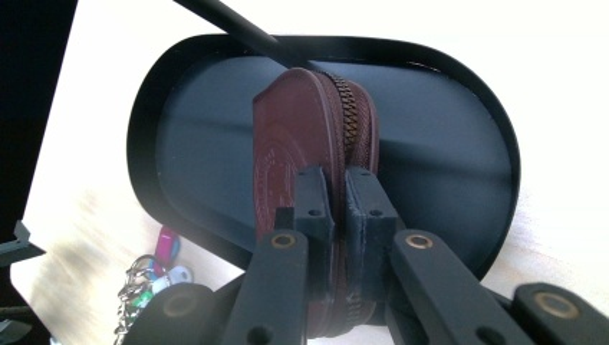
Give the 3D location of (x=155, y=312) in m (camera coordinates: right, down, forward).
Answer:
(-0.026, 0.024, 0.054)

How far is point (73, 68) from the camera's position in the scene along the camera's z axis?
1.344ft

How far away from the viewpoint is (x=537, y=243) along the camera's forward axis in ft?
0.489

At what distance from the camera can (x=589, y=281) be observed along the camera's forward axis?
0.455ft

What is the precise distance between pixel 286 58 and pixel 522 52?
5.22 inches

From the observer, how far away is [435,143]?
0.174 meters

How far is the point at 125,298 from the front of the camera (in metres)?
0.300

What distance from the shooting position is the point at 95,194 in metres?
0.352

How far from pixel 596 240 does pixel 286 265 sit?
0.155m

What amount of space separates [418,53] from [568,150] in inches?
3.35

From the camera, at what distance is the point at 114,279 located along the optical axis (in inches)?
12.52

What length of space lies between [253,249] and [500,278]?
15.6 cm

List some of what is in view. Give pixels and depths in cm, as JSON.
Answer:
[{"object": "black tray", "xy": [460, 86], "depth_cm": 16.9}, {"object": "brown zip pouch", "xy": [309, 135], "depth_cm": 11.5}]

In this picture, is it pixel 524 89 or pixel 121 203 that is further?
pixel 121 203

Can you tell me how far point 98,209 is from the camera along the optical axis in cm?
34.6

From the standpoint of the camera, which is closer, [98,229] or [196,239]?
[196,239]

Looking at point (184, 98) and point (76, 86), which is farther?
point (76, 86)

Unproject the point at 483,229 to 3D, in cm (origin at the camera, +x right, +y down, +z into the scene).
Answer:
(9.2, 2.9, 15.9)
